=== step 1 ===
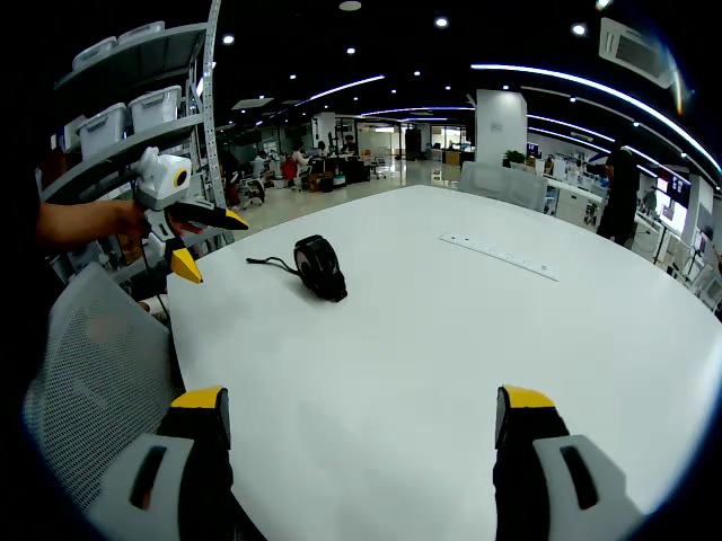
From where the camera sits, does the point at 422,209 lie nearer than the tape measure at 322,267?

no

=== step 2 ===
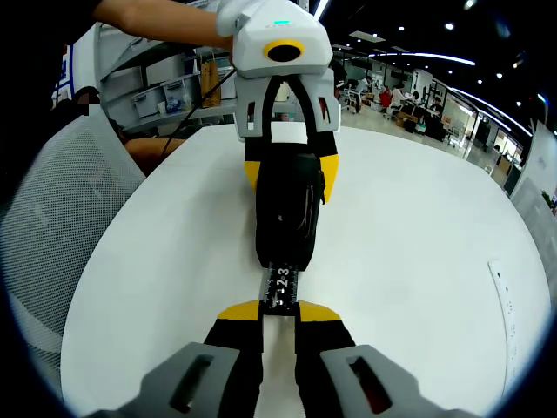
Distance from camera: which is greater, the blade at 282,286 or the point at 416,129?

the point at 416,129

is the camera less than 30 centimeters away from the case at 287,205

yes

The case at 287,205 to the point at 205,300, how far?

roughly 10.2 centimeters

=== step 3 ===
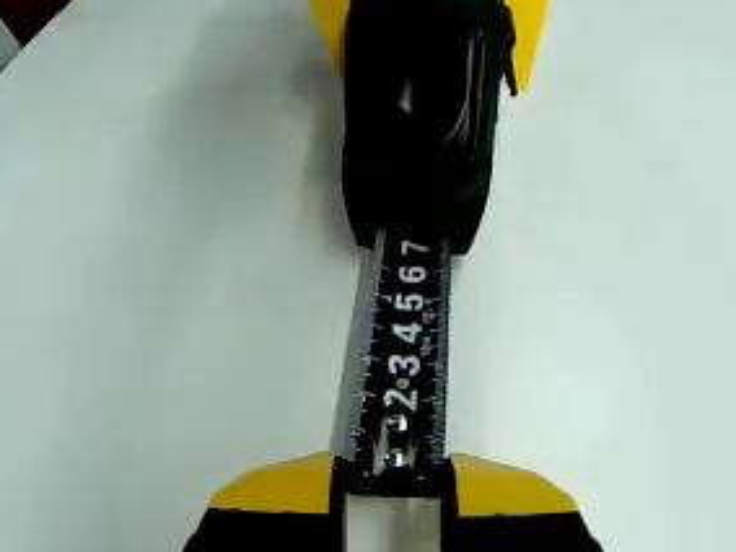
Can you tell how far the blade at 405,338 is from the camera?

roughly 14.6 centimeters

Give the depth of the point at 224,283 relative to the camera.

roughly 17.8 centimeters

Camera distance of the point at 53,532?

roughly 12.7 centimeters

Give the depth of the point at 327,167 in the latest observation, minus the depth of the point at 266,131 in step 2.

5.2 centimeters

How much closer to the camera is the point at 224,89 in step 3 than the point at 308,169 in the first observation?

460.7 centimeters

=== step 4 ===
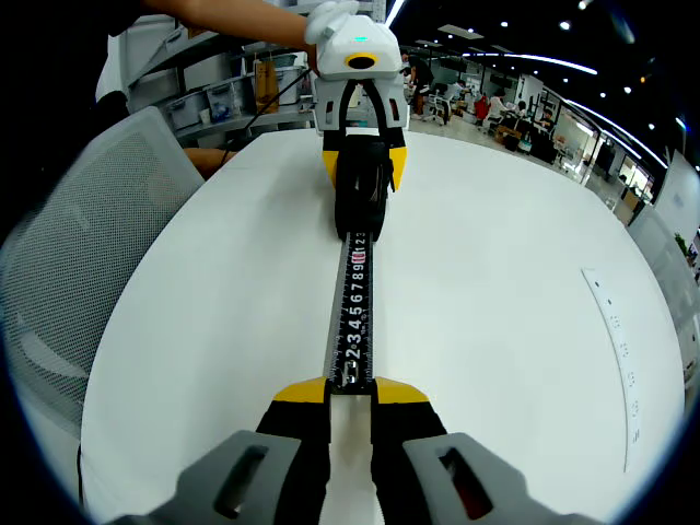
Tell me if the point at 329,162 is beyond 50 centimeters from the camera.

no

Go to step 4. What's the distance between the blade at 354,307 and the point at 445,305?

roughly 7.4 centimeters

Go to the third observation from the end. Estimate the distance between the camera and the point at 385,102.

roughly 363.9 centimeters

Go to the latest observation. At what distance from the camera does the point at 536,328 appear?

roughly 15.3 centimeters

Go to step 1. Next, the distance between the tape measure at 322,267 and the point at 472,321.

roughly 23.0 centimeters

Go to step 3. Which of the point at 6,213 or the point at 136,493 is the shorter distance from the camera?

the point at 136,493

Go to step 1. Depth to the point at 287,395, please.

roughly 22.6 centimeters

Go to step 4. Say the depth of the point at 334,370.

roughly 12.4 centimeters

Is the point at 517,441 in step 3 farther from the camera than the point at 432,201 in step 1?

no

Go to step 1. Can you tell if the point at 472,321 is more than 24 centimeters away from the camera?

yes

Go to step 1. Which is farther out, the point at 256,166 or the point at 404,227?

the point at 256,166

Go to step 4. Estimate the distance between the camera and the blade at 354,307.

roughly 15.3 centimeters

